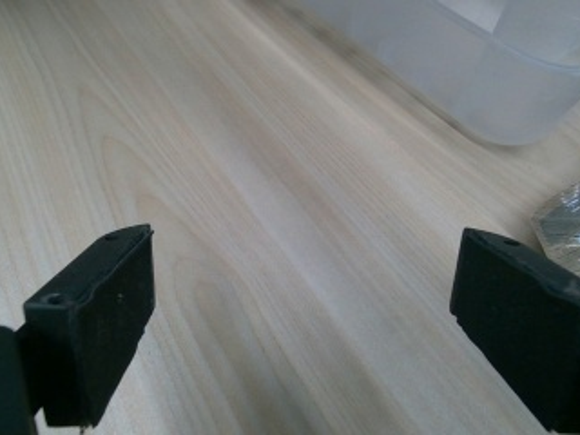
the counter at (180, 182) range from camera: 17.4 cm
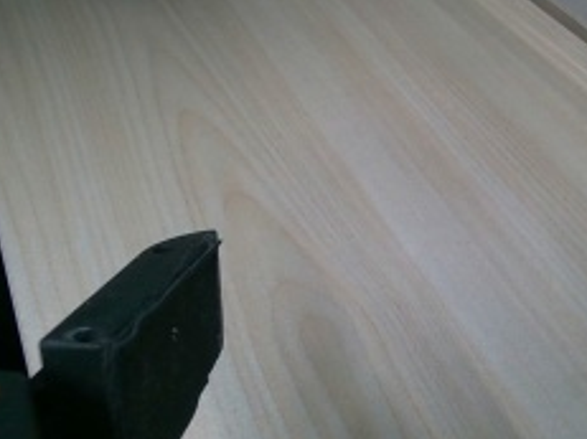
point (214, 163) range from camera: 19.0 cm
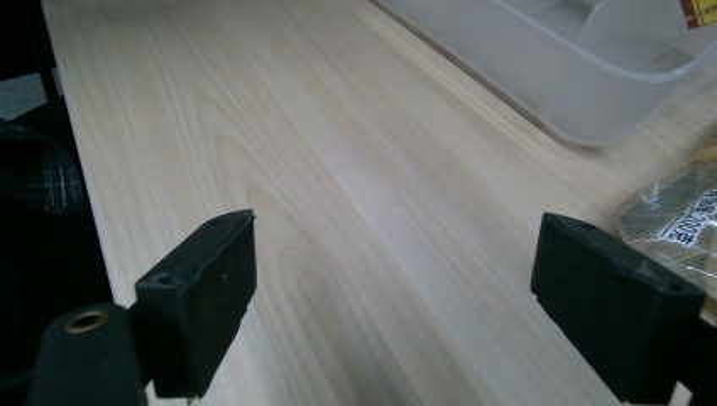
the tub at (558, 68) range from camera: 16.0 cm
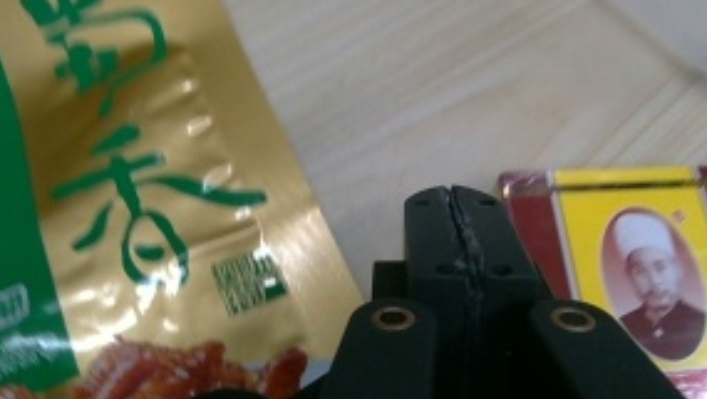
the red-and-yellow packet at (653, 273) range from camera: 13.6 cm
